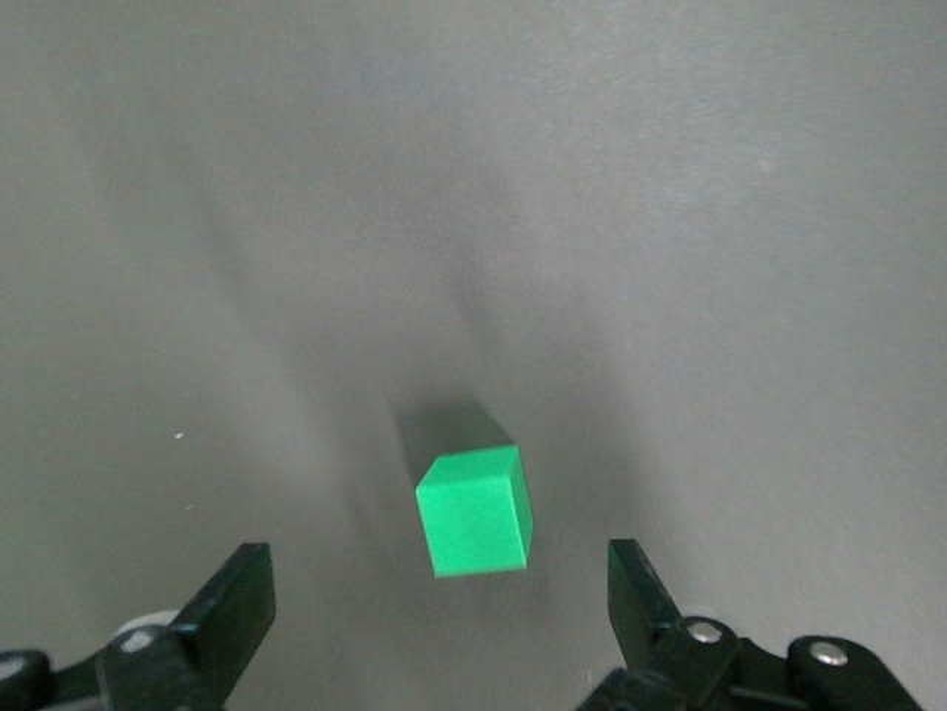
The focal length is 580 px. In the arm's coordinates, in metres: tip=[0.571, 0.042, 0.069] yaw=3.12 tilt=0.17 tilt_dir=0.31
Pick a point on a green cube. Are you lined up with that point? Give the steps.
Green cube: at (471, 495)
Where the gripper would land: (466, 522)
Gap right in the image ≈ 0.002 m
Gap up in the image ≈ 0.010 m
Image right, in the arm's axes = (cos(yaw), sin(yaw)) = (cos(3.12), sin(3.12)) = (-1.000, 0.022)
Image up, in the arm's axes = (-sin(yaw), cos(yaw)) = (-0.022, -1.000)
Move = gap right · image right + gap up · image up = 0.002 · (-1.000, 0.022) + 0.010 · (-0.022, -1.000) = (-0.002, -0.010) m
Target = tip + move = (0.571, 0.042) + (-0.002, -0.010) = (0.569, 0.032) m
Length of the move = √((-0.002)² + (-0.010)²) = 0.010 m
Lined up (within 0.02 m)? 0.010 < 0.02, so yes
